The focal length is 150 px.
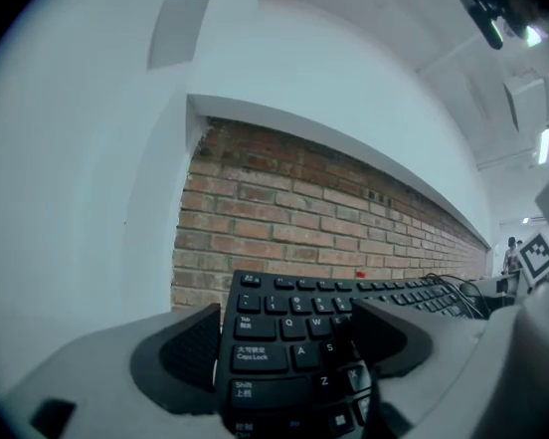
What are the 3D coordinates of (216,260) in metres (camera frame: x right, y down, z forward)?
(-0.178, 0.122, 0.434)

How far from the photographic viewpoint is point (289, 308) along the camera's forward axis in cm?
9.5

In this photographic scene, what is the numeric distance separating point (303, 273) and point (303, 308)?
418mm

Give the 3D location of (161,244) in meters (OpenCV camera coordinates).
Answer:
(-0.308, 0.062, 0.356)

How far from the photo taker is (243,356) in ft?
0.201

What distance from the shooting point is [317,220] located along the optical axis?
527 mm

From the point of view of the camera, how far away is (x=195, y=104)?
0.375m

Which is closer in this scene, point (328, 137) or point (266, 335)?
point (266, 335)

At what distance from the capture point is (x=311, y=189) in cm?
53.8

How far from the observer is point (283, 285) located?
0.348ft

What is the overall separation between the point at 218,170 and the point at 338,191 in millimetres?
448

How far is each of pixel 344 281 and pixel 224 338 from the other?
0.102 meters

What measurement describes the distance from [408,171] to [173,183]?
882mm

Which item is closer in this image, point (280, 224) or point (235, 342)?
point (235, 342)

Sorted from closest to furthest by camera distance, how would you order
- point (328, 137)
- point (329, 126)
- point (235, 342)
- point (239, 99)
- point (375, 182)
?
point (235, 342)
point (239, 99)
point (329, 126)
point (328, 137)
point (375, 182)

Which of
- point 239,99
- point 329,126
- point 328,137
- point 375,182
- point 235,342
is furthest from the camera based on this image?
point 375,182

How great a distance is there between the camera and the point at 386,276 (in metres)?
0.568

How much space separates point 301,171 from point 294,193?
0.091m

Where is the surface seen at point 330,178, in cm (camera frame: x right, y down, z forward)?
(21.9, -16.3, 56.3)

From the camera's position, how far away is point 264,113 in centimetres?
41.1

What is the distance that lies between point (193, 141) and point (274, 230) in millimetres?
403

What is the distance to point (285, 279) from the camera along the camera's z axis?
0.361ft

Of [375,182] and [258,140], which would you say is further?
[375,182]
